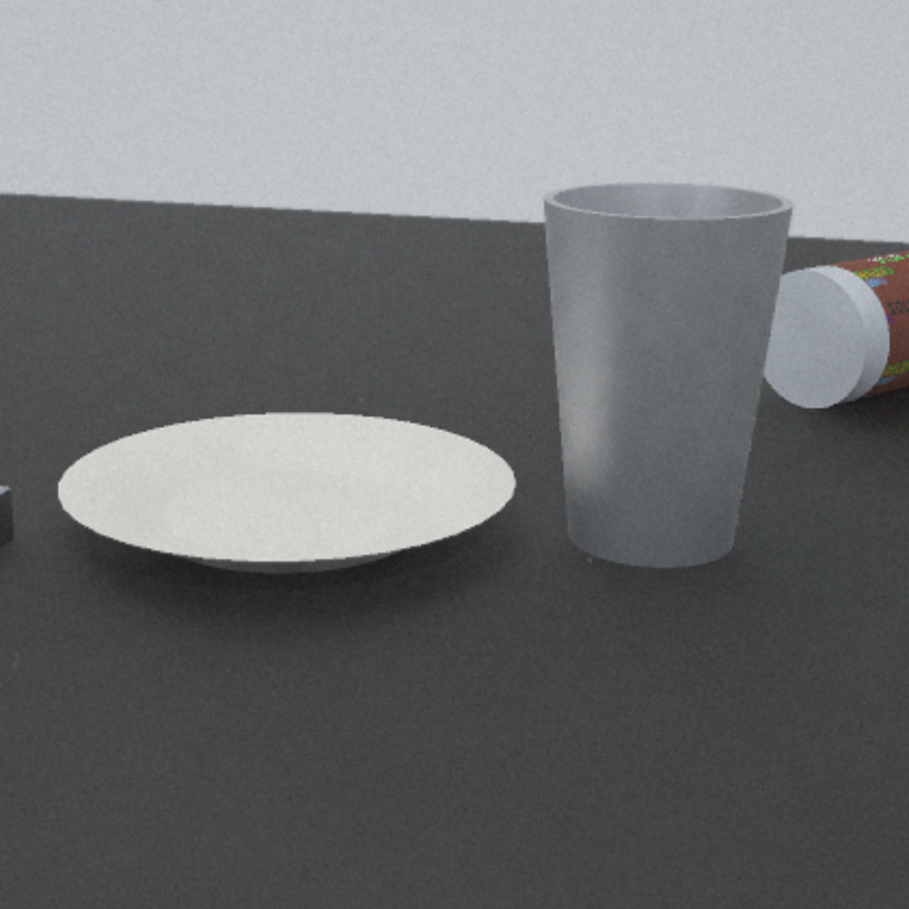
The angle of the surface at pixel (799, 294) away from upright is 0 degrees.
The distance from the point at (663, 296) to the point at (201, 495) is 17.5 centimetres.
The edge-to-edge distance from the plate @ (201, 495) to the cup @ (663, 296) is 1.6 centimetres.
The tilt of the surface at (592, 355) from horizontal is 84 degrees.
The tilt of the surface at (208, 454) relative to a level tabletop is 23 degrees.
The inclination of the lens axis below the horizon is 18 degrees.
